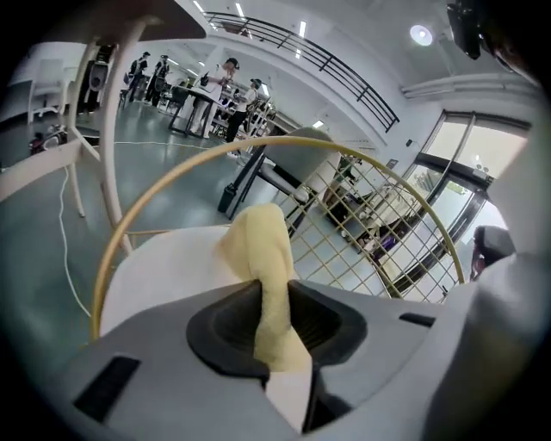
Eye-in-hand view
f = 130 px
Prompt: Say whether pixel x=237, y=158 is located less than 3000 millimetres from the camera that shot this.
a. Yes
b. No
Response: a. Yes

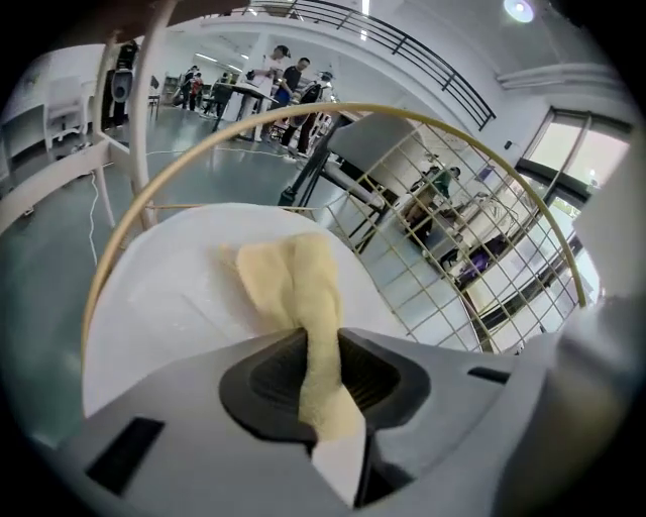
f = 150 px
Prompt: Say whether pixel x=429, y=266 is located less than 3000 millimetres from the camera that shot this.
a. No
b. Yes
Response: b. Yes

